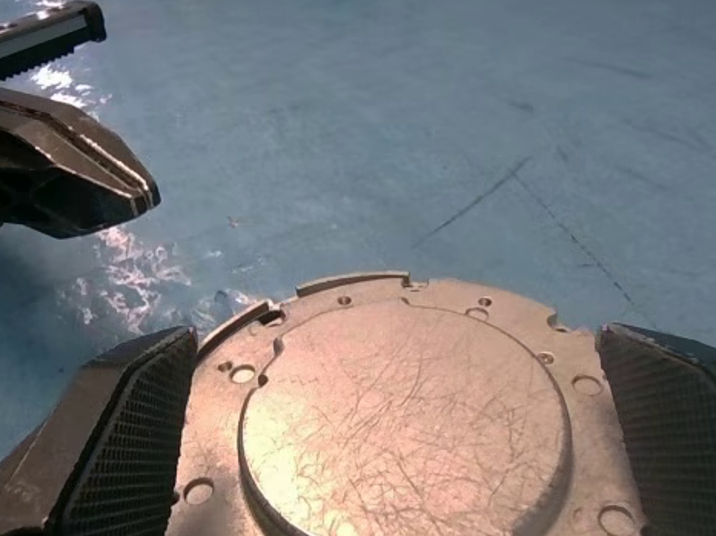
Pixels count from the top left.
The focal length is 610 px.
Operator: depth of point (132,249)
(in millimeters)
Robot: 220
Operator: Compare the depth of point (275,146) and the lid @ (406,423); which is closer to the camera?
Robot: lid @ (406,423)
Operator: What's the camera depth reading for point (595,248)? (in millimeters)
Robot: 210
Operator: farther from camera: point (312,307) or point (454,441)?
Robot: point (312,307)
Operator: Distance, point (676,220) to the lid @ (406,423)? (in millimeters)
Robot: 166
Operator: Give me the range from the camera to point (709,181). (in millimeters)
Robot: 235
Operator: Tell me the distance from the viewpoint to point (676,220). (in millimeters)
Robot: 219
